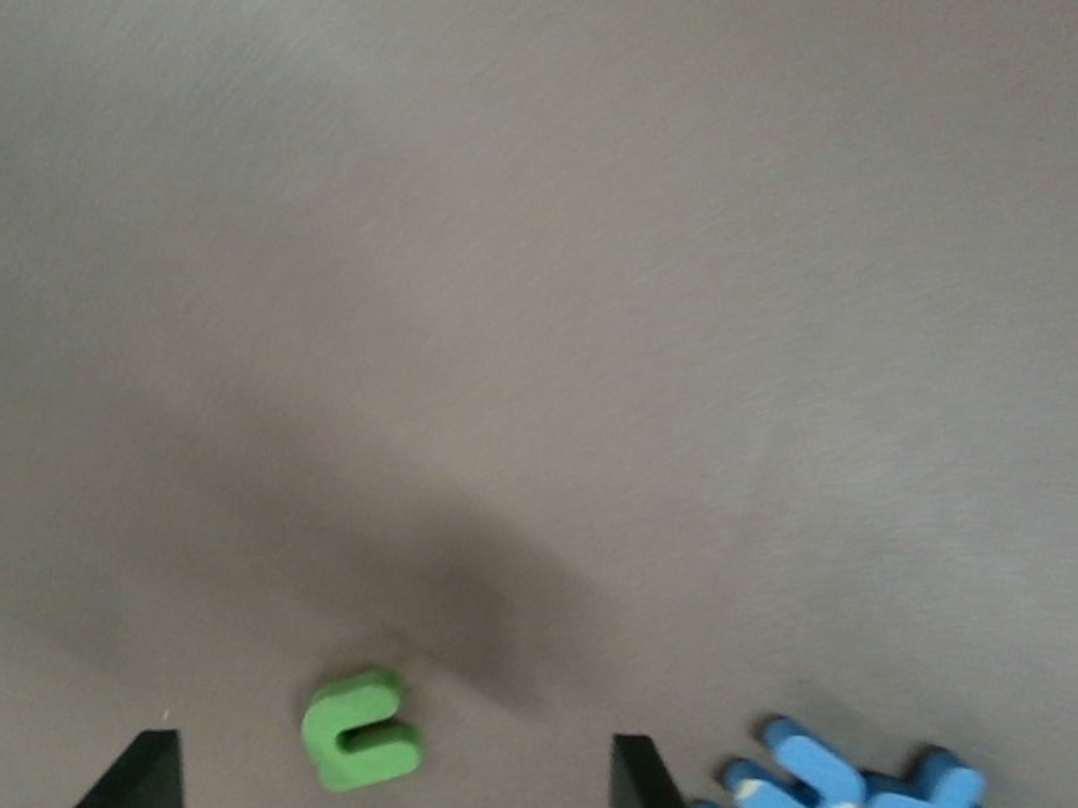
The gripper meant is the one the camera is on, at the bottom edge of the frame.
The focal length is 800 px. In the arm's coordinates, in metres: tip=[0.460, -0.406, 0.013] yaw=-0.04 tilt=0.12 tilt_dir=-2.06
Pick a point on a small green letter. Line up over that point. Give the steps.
Small green letter: pixel (361, 728)
Going straight down, the gripper lands at: (403, 744)
Offset right in the picture ~ -0.010 m
Offset up in the picture ~ 0.001 m
Picture right, in the arm's axes = (cos(yaw), sin(yaw)) = (cos(-0.04), sin(-0.04)) = (0.999, -0.040)
Picture up, in the arm's axes = (-sin(yaw), cos(yaw)) = (0.040, 0.999)
Move = offset right * picture right + offset up * picture up = -0.010 * (0.999, -0.040) + 0.001 * (0.040, 0.999) = (-0.010, 0.001) m
New position = tip + move = (0.460, -0.406) + (-0.010, 0.001) = (0.450, -0.405) m
Distance to move = sqrt((-0.010)**2 + 0.001**2) = 0.010 m
Lined up before moving (within 0.02 m)? 0.010 < 0.02, so yes
